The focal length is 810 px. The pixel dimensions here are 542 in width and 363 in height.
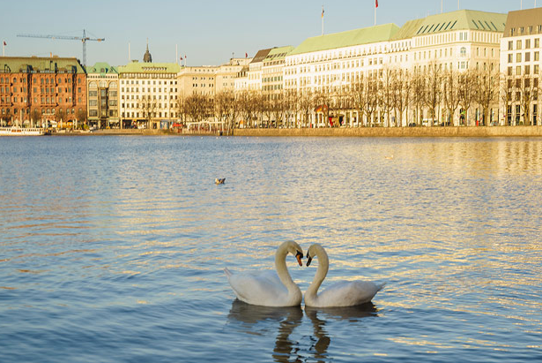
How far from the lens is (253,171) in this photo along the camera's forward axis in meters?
58.3

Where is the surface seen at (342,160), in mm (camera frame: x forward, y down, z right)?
(72228, -1868, 6312)

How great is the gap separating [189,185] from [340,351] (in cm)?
3402

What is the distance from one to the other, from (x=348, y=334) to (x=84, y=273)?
7450 mm

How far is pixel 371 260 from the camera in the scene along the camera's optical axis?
1937 cm

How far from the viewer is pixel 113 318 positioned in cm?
1377

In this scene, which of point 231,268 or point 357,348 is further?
point 231,268

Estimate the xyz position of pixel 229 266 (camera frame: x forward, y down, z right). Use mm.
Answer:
(18854, 1969, -964)

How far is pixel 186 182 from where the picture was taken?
1875 inches

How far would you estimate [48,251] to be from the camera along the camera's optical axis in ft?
69.5

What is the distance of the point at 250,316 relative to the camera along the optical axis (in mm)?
13975

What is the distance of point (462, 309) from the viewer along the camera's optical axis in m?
14.4

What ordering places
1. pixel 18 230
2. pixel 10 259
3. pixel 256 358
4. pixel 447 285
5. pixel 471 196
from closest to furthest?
pixel 256 358
pixel 447 285
pixel 10 259
pixel 18 230
pixel 471 196

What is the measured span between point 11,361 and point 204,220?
16.9 m

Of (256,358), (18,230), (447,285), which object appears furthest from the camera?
(18,230)

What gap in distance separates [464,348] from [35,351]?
6.26 meters

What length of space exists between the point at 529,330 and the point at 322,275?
358 cm

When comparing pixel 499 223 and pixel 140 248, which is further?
pixel 499 223

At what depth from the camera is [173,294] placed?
51.5ft

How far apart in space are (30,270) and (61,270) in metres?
0.71

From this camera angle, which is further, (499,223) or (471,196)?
(471,196)

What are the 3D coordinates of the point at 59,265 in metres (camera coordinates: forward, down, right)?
(19.00, 1.98, -4.99)

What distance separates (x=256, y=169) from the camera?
61.8 meters
